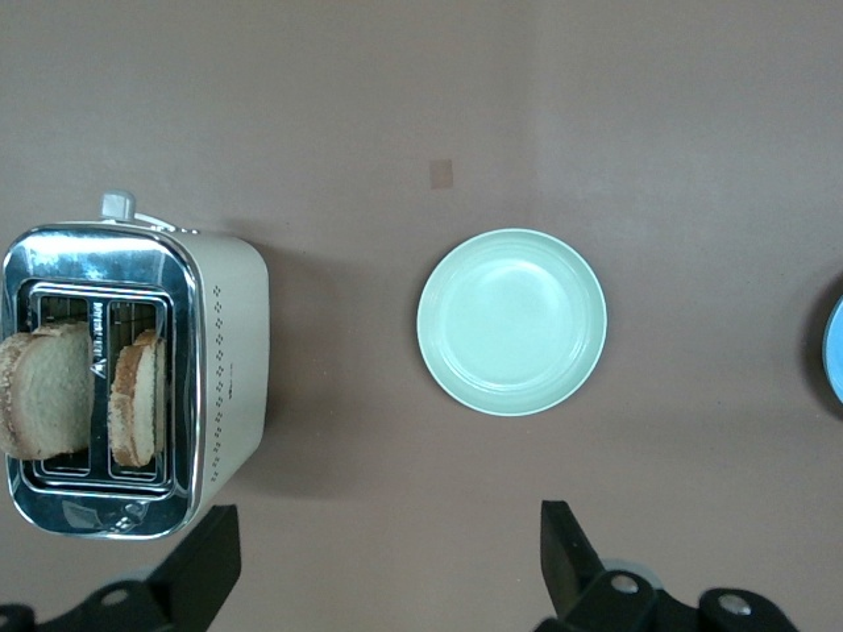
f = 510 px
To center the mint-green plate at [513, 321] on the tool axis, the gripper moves 0.104 meters to the right and 0.028 meters up.
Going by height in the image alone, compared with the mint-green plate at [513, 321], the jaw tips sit lower.
